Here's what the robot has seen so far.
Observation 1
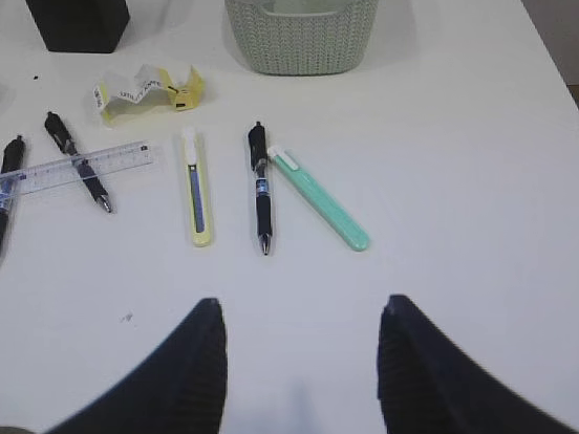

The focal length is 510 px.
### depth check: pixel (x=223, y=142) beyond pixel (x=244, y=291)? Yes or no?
Yes.

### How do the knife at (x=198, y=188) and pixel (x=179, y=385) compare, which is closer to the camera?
pixel (x=179, y=385)

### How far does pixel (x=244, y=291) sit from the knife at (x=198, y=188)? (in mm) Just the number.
103

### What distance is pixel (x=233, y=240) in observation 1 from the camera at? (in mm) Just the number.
404

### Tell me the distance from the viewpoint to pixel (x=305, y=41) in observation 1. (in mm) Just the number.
482

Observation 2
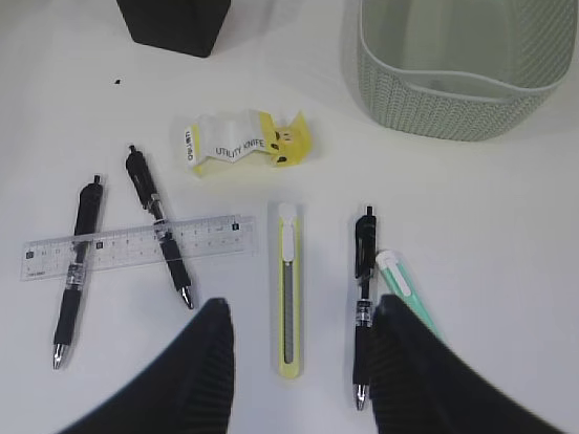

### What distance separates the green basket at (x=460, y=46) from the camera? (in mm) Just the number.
463

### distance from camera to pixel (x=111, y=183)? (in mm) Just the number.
418

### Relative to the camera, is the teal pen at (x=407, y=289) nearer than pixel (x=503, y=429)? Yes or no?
No.

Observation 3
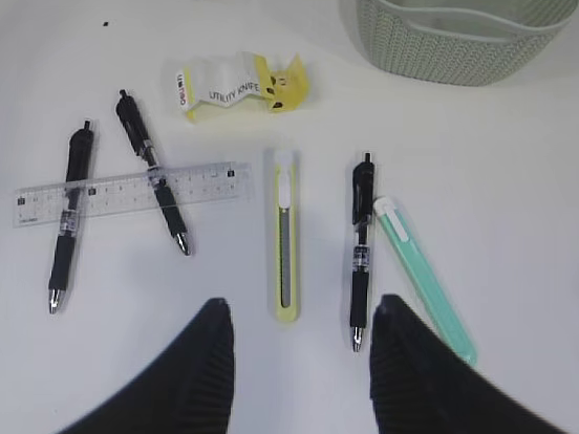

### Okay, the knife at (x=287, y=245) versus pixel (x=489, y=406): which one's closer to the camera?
pixel (x=489, y=406)

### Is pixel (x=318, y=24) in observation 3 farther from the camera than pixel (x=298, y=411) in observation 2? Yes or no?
Yes.

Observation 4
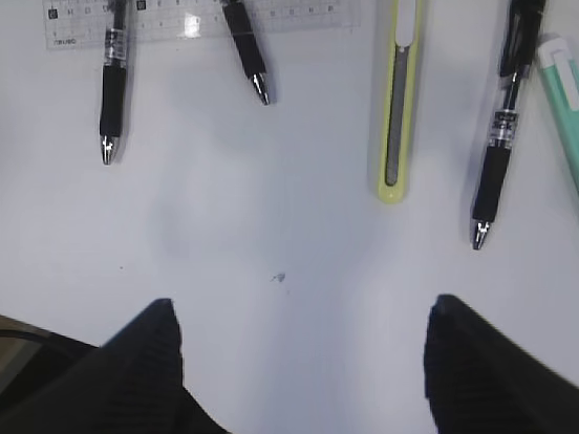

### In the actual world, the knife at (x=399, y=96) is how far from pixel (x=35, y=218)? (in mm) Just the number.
219

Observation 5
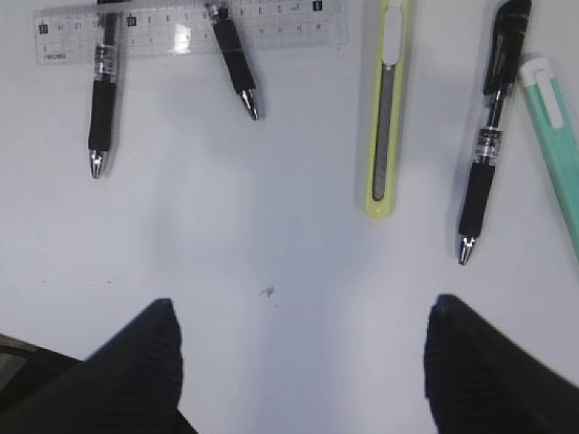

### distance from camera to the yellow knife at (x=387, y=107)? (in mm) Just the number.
266

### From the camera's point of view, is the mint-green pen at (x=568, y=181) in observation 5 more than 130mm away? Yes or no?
Yes.

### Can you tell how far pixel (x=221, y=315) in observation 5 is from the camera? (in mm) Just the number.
296

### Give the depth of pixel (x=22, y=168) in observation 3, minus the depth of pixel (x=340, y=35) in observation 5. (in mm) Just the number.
121

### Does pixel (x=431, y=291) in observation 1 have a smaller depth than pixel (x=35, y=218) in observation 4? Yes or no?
No.

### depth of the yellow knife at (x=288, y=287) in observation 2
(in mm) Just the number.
372

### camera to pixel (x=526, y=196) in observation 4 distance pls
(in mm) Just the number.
265

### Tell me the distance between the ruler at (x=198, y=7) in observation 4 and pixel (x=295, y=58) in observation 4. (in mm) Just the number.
57

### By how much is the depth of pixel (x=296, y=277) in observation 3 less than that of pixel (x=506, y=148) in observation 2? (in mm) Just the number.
57

